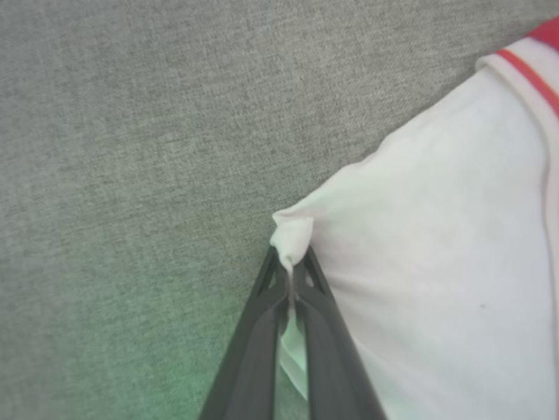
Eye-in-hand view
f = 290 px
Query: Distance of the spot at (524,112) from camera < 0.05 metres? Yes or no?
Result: no
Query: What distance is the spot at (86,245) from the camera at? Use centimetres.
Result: Depth: 11.2 centimetres.
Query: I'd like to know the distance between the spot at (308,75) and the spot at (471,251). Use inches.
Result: The distance is about 3.5 inches.
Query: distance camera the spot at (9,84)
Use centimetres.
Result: About 11.3 centimetres.
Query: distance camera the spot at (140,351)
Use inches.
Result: I'd say 4.3 inches.
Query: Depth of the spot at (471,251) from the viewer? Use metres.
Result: Its depth is about 0.101 metres.
